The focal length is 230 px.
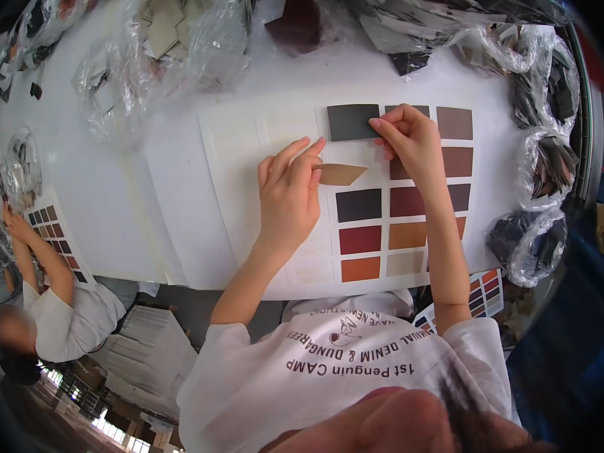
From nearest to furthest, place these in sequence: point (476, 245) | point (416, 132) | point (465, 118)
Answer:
point (416, 132), point (465, 118), point (476, 245)

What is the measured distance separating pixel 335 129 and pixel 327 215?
0.426 feet

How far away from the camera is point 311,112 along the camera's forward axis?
0.931ft

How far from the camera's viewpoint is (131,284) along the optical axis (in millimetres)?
761

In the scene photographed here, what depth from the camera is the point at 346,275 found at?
15.65 inches

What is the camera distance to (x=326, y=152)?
0.993 ft

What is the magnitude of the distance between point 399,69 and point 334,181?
18.6cm

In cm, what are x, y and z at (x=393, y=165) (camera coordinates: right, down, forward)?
(13.2, -8.6, 30.7)

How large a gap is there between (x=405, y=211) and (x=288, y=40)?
298 mm

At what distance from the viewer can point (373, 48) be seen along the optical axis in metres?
0.229

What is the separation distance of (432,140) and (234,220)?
0.309 meters

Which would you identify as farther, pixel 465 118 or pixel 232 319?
pixel 232 319

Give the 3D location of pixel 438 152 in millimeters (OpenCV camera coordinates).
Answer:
(161, -85, 229)

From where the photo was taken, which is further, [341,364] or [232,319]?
[232,319]

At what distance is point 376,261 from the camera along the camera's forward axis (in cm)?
38.2

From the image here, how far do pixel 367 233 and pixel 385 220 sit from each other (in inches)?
1.43

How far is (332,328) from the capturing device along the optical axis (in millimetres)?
295

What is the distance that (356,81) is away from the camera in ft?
0.850

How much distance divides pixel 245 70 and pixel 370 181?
23.4 centimetres

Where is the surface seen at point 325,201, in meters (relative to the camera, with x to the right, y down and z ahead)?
(0.034, -0.037, 0.340)

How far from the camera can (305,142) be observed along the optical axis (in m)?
0.270

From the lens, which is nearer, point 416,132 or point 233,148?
point 416,132

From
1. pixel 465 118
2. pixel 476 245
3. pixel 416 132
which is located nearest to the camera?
pixel 416 132
